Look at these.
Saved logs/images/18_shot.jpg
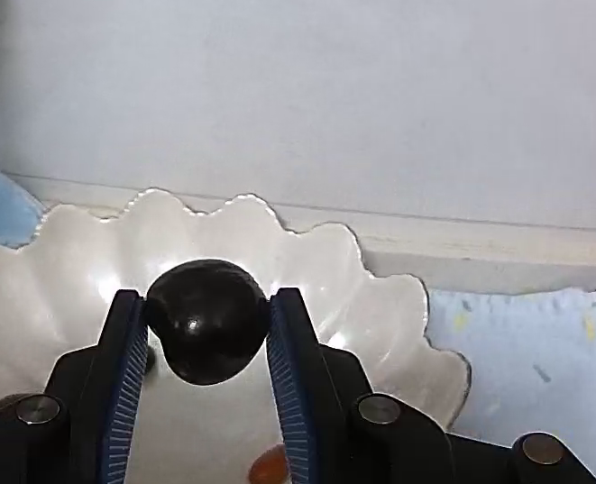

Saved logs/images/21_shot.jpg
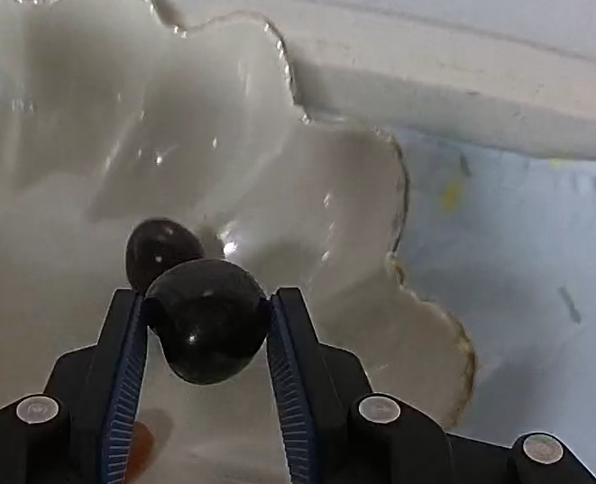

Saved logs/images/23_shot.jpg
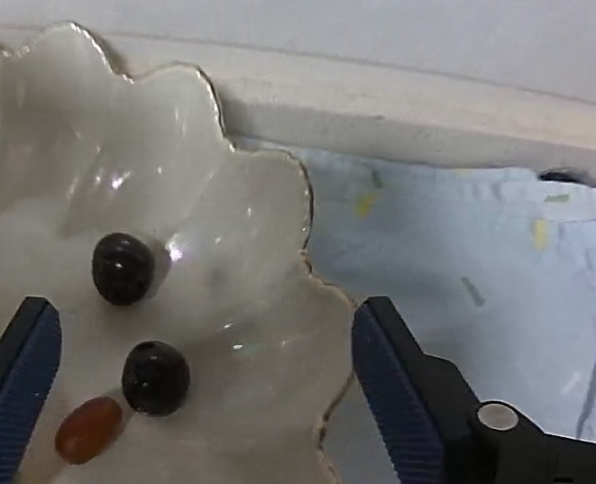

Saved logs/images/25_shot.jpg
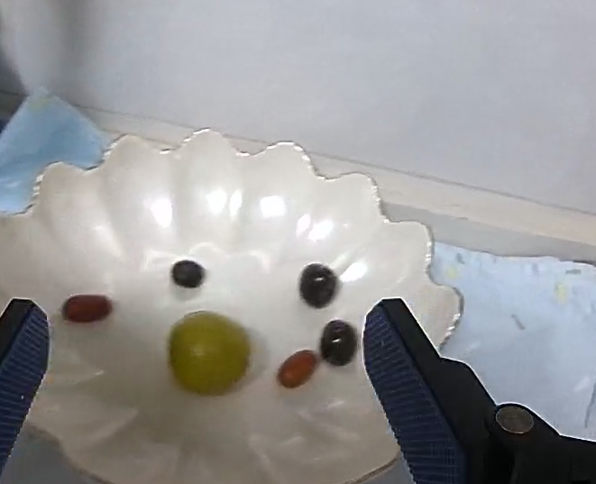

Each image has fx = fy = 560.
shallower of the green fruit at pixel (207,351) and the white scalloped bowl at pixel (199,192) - the green fruit
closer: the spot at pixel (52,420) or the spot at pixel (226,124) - the spot at pixel (52,420)
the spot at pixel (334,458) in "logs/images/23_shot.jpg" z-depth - 213 mm
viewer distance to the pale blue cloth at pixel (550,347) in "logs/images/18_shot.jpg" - 340 mm
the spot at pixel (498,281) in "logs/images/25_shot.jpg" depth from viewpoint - 430 mm
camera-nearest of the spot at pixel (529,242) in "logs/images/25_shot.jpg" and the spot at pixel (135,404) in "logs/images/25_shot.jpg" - the spot at pixel (135,404) in "logs/images/25_shot.jpg"
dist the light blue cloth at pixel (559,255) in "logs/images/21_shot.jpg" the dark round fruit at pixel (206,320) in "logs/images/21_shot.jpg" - 167 mm
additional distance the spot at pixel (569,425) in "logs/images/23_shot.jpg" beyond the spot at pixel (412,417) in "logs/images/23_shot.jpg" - 146 mm
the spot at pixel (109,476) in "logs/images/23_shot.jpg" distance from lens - 185 mm
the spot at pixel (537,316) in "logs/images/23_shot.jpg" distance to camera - 255 mm
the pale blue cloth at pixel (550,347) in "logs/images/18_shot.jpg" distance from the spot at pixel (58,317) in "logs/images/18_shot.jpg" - 316 mm
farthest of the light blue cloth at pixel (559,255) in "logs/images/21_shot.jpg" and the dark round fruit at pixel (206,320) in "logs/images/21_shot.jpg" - the light blue cloth
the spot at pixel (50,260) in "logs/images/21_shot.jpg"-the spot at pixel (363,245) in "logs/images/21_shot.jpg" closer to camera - the spot at pixel (363,245) in "logs/images/21_shot.jpg"
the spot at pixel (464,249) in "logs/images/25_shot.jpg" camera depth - 454 mm
